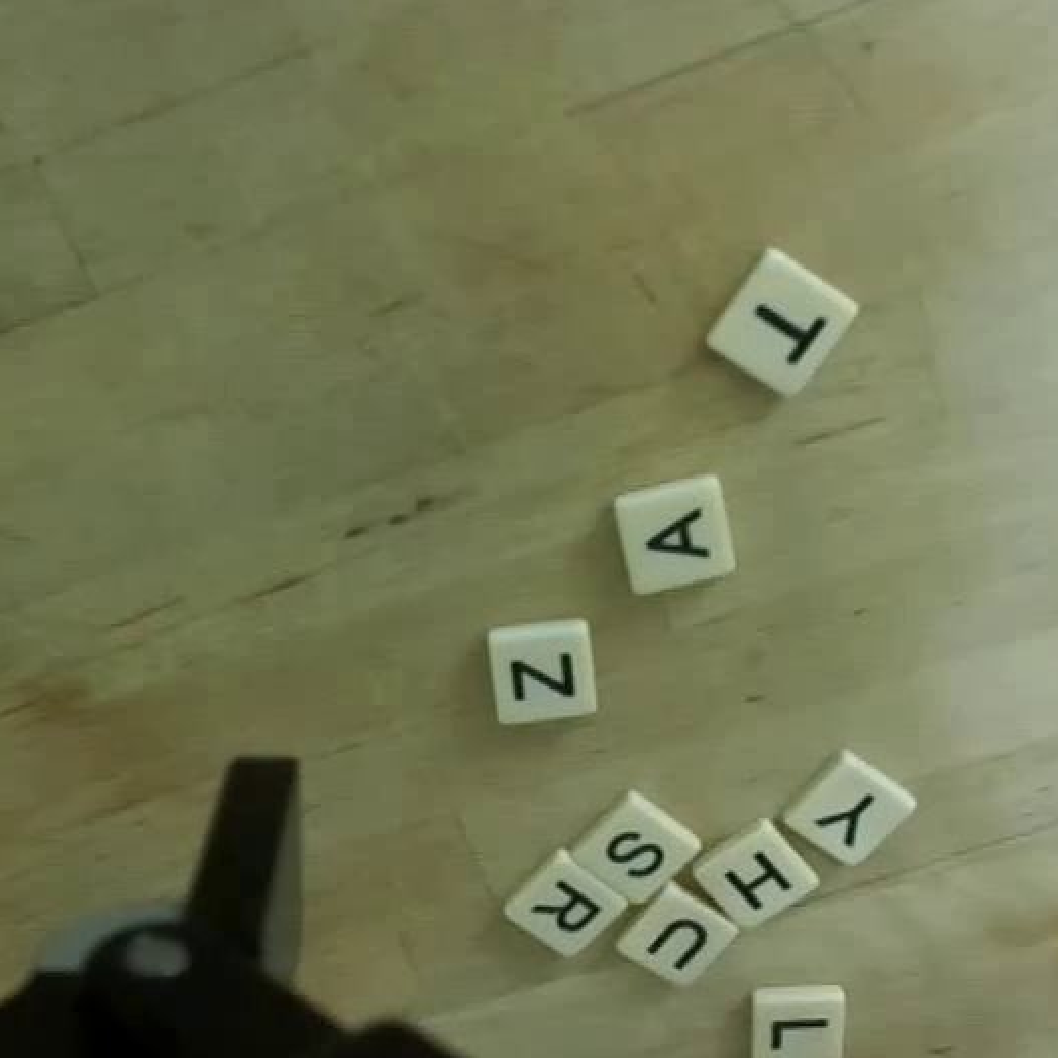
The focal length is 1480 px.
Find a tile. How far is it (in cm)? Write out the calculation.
Position in the image: (782, 320)
Edges: (748, 372), (815, 276)
Apparent span = sqrt((815 - 748)**2 + (372 - 276)**2) = 117 px
Physical span ~ 1.9 cm
Depth = focal length * physical span / apparent span = 1480 * 1.9 / 117 = 24.0 cm
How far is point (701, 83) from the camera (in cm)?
23.5
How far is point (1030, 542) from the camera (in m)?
0.268
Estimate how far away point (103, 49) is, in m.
0.235
